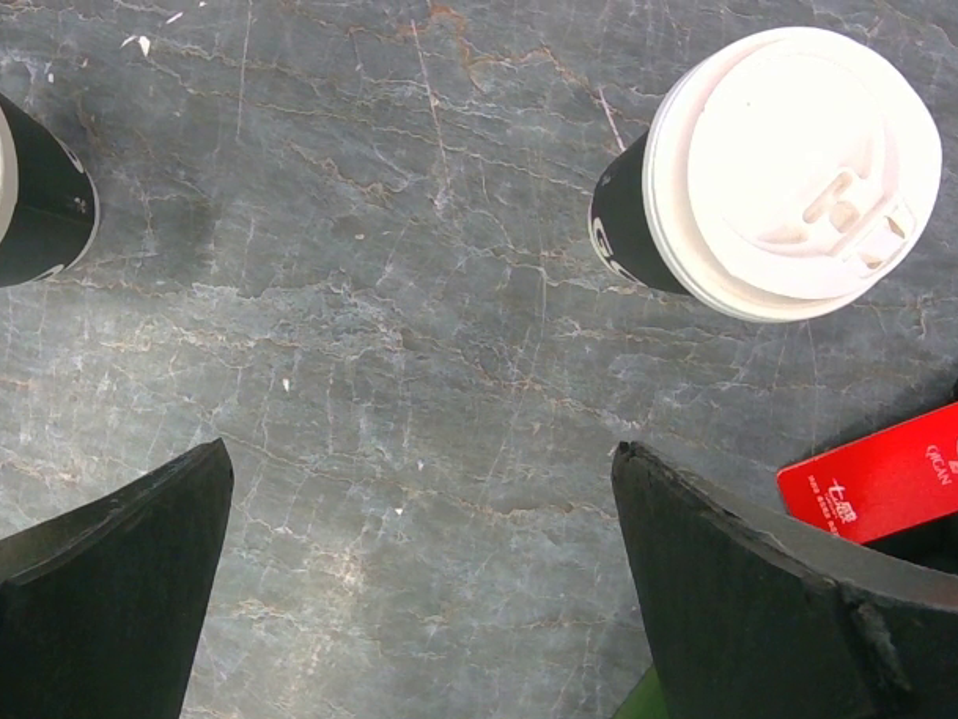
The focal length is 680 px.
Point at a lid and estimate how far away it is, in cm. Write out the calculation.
Location: (807, 219)
Opposite edges: (777, 294), (847, 40)
Apparent span = √((847 - 777)² + (294 - 40)²) = 263 px
Real span ≈ 7.7 cm
Depth = focal length · real span / apparent span = 680 · 7.7 / 263 = 19.9 cm
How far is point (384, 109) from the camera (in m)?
0.303
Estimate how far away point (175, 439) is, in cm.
31.1
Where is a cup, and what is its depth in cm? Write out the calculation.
Location: (762, 205)
Opposite edges: (666, 97), (885, 275)
Apparent span = √((885 - 666)² + (275 - 97)²) = 282 px
Real span ≈ 8.5 cm
Depth = focal length · real span / apparent span = 680 · 8.5 / 282 = 20.5 cm
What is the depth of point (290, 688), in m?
0.329
